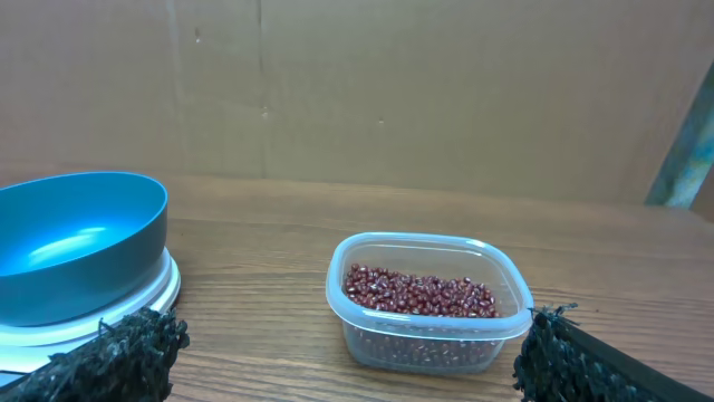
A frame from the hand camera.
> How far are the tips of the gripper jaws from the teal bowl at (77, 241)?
Measured from the fingertips, the teal bowl at (77, 241) is 38.0 centimeters away.
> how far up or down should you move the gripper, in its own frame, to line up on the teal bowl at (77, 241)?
The up/down move of the end effector in its own frame that lines it up with the teal bowl at (77, 241) is 11.6 centimeters down.
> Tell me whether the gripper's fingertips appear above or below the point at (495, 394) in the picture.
The gripper's fingertips appear above the point at (495, 394) in the picture.
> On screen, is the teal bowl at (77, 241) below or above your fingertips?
In the image, the teal bowl at (77, 241) is above the fingertips.
